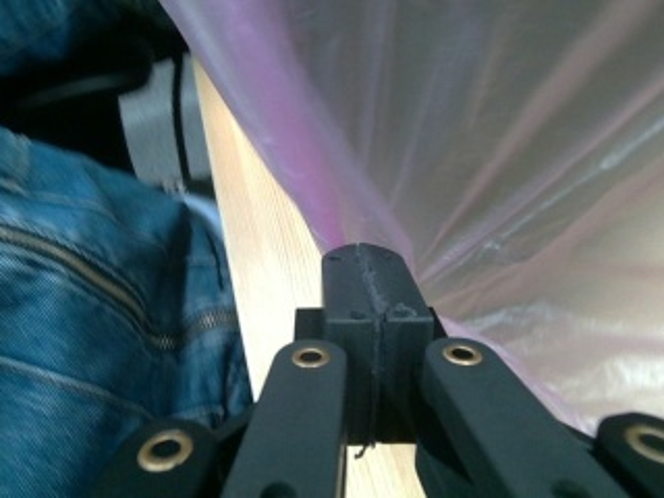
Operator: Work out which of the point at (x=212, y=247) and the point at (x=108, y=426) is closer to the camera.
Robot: point at (x=108, y=426)
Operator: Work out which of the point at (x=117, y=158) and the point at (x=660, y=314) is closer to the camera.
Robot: point at (x=660, y=314)
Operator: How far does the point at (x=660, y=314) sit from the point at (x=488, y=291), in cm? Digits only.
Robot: 7.4
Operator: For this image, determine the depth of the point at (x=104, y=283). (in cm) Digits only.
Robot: 22.3
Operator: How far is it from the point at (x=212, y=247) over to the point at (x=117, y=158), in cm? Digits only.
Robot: 23.8
